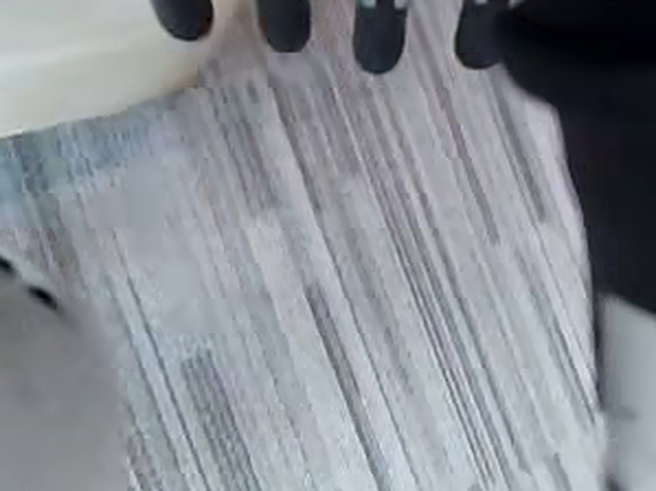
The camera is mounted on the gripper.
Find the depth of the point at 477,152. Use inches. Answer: 26.5 in
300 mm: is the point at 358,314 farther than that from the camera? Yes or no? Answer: yes
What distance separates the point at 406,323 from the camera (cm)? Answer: 62.4 cm
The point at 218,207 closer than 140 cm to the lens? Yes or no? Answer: yes
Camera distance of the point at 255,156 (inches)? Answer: 24.1 in
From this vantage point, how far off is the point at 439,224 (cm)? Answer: 64.9 cm
